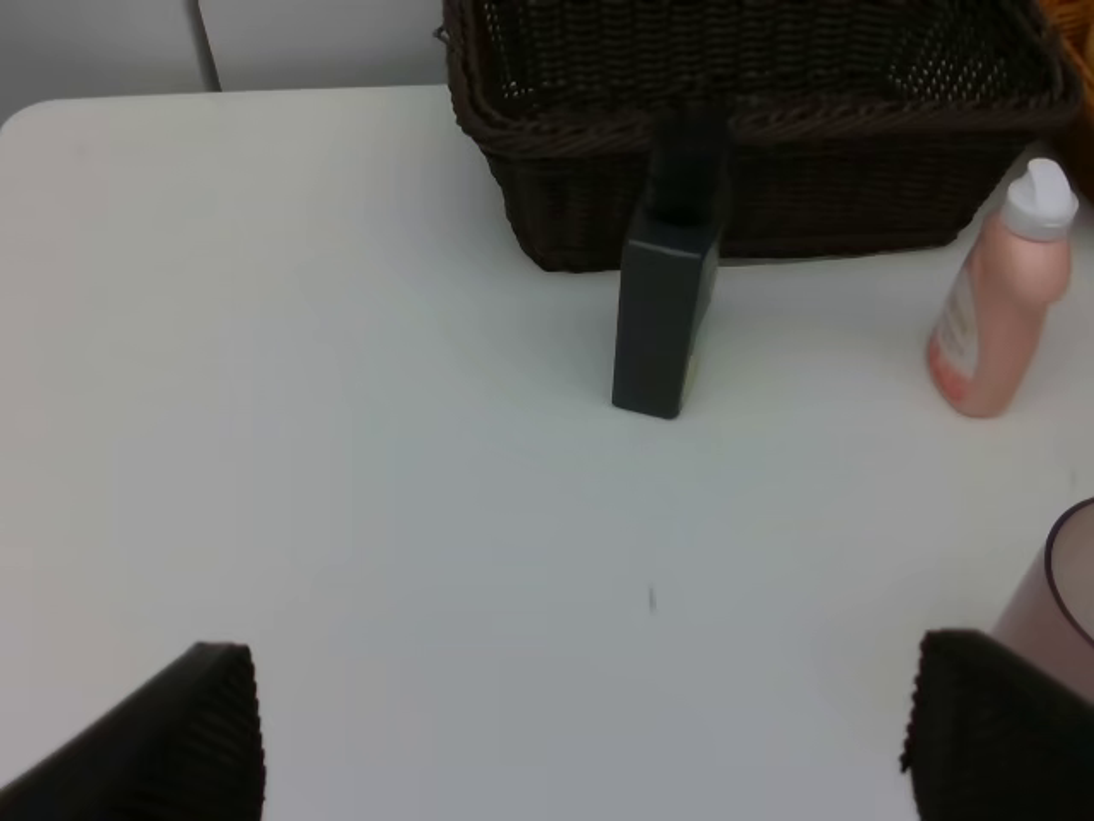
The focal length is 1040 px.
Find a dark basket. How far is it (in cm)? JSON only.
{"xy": [882, 112], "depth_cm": 47.3}
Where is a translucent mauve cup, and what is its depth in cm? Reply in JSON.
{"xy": [1046, 625], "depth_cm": 32.9}
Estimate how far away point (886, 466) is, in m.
0.470
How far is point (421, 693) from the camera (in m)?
0.396
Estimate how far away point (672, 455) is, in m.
0.472
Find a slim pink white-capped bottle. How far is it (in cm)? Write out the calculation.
Pixel: (1016, 272)
Endpoints: (964, 266), (1049, 307)
Size in the image = sqrt((1049 - 964)**2 + (307 - 266)**2) = 94 px
True size ~ 4.0 cm
Distance from the camera = focal length * true size / size in the image = 1040 * 4.0 / 94 = 44.3 cm
